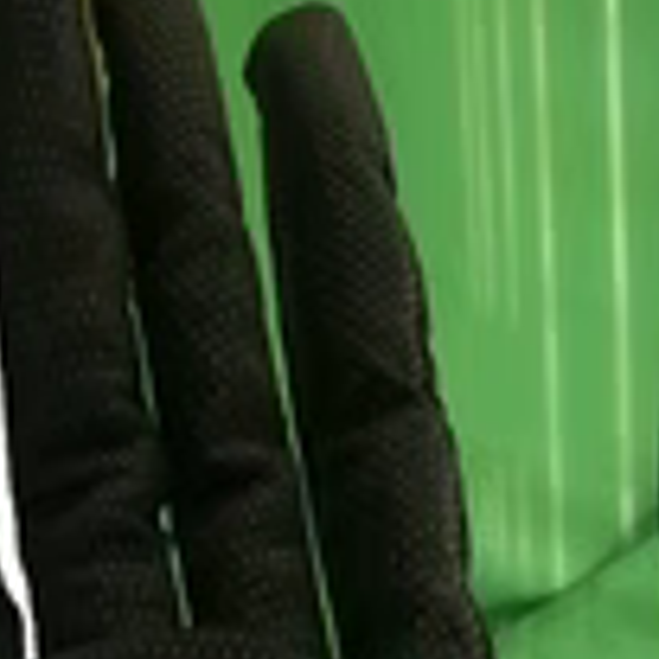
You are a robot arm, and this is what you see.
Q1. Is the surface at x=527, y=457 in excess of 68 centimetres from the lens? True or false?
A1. True.

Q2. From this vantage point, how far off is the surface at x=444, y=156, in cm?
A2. Around 127.6 centimetres.

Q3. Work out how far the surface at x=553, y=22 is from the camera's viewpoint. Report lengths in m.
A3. Estimated at 1.243 metres.

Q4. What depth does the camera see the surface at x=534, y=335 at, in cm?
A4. It's about 129.4 centimetres away.

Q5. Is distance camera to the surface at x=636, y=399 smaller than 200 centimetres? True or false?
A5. True.

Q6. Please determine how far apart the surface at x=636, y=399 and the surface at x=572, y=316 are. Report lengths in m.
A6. About 0.125 metres apart.

